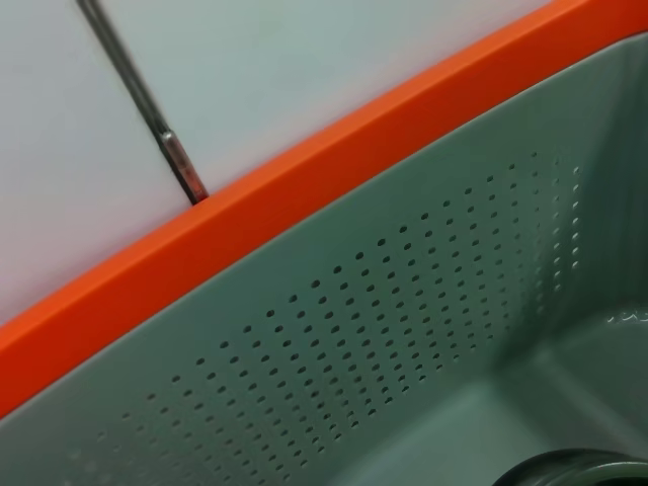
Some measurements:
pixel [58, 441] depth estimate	0.206 metres
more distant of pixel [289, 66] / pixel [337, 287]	Pixel [337, 287]
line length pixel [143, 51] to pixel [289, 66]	0.044 metres
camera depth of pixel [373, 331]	0.261 metres
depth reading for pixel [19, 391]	0.187 metres
